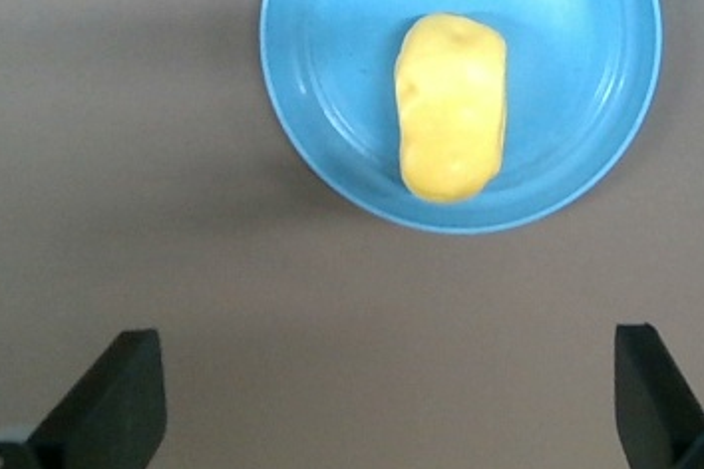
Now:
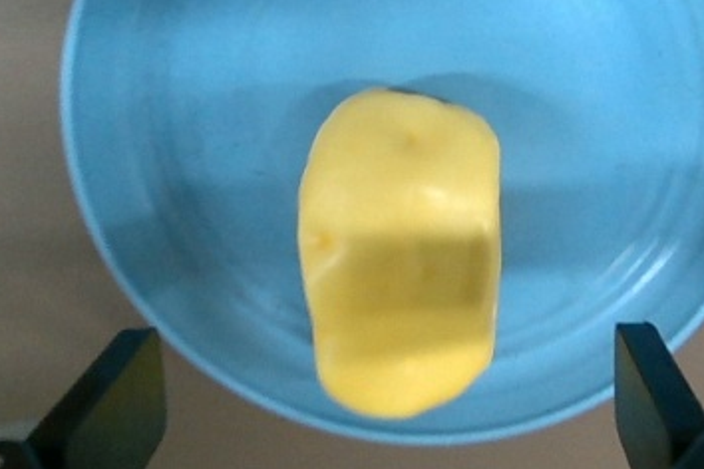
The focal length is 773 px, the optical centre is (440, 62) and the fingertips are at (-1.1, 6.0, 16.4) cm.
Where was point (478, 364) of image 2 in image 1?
[492, 167]
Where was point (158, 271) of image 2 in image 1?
[308, 128]
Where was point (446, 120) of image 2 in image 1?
[477, 28]
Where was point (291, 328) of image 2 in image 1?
[380, 170]
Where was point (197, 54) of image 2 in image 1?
out of view
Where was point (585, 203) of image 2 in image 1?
[557, 92]
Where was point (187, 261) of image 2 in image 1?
[325, 123]
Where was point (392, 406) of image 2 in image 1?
[443, 188]
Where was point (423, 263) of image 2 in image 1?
[463, 103]
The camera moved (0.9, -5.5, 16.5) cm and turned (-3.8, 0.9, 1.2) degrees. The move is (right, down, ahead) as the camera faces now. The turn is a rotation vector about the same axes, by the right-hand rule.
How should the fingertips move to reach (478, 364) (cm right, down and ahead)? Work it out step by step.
Match in image 1: (492, 167)
Lens distortion: small
Without the rotation = (492, 167) rotated by (3.8, -0.9, -1.2) degrees = (481, 114)
Parallax in y = 114 - 364 = -250 px
Pixels from centre = 114 - 62 = 52 px
Depth = (focal length * move down - pixels from centre * move ahead) / parallax = (773 * (-5.5) - 52 * 16.5) / (-250) = (-4251.5 - 858) / (-250) = -5109.5 / (-250) = 20.4 cm
Right of the camera = (x - centre x) * depth / focal length = (478 - 440) * 20.4 / 773 = 1.0 cm
Down from the camera = (y - centre y) * depth / focal length = (364 - 62) * 20.4 / 773 = 8.0 cm
From the fingertips = (right, down, depth) - fingertips = (1.0, 8.0, 20.4) - (-1.1, 6.0, 16.4) = (2.1, 2.0, 4.0) cm
Between the fingers? no
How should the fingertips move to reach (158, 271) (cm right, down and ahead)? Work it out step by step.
Match in image 1: (308, 128)
Lens distortion: small
Without the rotation = (308, 128) rotated by (3.8, -0.9, -1.2) degrees = (297, 80)
Parallax in y = 80 - 271 = -191 px
Pixels from centre = 80 - 62 = 18 px
Depth = (focal length * move down - pixels from centre * move ahead) / parallax = (773 * (-5.5) - 18 * 16.5) / (-191) = (-4251.5 - 297) / (-191) = -4548.5 / (-191) = 23.8 cm
Right of the camera = (x - centre x) * depth / focal length = (158 - 440) * 23.8 / 773 = -8.7 cm
Down from the camera = (y - centre y) * depth / focal length = (271 - 62) * 23.8 / 773 = 6.4 cm
From the fingertips = (right, down, depth) - fingertips = (-8.7, 6.4, 23.8) - (-1.1, 6.0, 16.4) = (-7.6, 0.4, 7.4) cm
Between the fingers? no
